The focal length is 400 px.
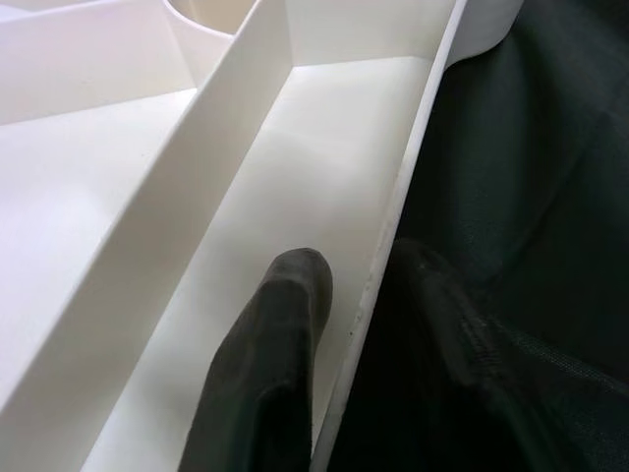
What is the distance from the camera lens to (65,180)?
0.16 m

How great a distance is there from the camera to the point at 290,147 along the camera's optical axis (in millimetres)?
151

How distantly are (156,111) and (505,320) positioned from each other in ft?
0.50

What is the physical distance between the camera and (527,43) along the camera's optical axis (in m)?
0.15

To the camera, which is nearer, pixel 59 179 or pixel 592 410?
pixel 592 410

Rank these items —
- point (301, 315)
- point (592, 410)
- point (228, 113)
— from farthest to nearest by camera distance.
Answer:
1. point (228, 113)
2. point (592, 410)
3. point (301, 315)

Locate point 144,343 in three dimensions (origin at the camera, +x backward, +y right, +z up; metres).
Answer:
(-0.117, -0.051, -0.032)

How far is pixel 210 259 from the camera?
0.428ft

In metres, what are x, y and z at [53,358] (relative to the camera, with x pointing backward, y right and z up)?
(-0.086, -0.057, -0.027)

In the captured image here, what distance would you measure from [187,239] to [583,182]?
121 mm

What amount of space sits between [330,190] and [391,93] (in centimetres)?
4.7

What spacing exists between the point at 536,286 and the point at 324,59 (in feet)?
0.40

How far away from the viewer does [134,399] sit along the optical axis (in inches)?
4.37

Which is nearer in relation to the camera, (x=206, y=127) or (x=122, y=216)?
(x=122, y=216)

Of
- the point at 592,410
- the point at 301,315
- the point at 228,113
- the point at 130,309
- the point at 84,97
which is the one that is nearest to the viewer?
the point at 301,315

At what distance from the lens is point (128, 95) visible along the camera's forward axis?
171mm

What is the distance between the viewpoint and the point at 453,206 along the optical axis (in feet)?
0.39

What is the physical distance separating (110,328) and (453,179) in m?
0.10

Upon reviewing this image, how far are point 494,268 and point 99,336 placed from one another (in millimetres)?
103

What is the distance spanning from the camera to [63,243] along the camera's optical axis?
14.2 cm

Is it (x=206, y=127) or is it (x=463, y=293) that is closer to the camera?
(x=463, y=293)

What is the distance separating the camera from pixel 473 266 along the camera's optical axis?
0.351 feet

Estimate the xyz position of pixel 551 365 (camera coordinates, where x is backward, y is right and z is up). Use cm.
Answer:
(-9.0, 5.3, -2.9)
